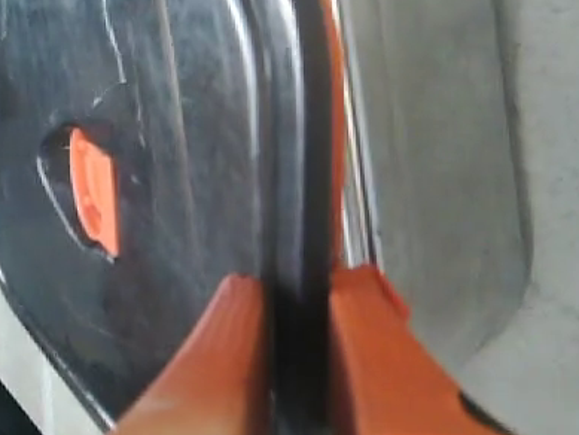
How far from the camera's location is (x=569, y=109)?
0.16 m

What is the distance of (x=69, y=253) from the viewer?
0.20 m

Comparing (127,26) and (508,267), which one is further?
(508,267)

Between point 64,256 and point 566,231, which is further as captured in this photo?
point 64,256

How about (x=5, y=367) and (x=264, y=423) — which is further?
(x=5, y=367)

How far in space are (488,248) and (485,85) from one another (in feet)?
0.12

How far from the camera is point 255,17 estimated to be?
0.11 meters

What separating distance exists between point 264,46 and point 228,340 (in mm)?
43

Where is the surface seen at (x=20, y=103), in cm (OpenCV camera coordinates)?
(-7.3, -3.1, 19.8)

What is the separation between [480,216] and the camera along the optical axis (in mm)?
169

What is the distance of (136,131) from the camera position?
15.6 cm

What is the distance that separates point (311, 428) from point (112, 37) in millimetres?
90

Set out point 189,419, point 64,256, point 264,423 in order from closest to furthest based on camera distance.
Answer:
point 189,419
point 264,423
point 64,256

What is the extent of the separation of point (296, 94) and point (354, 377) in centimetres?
3.9

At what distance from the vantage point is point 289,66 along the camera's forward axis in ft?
0.34

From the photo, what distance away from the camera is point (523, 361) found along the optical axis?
18.9 centimetres

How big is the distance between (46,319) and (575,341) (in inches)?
5.56

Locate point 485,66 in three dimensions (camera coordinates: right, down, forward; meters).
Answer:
(0.046, -0.035, 0.168)

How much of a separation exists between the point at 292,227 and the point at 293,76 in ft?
0.07

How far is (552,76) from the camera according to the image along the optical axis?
16.3 cm

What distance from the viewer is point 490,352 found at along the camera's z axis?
0.645 ft

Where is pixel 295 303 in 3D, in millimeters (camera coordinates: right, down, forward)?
(1, 12, 106)

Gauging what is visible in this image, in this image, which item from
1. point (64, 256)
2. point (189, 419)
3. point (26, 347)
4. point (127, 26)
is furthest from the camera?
point (26, 347)
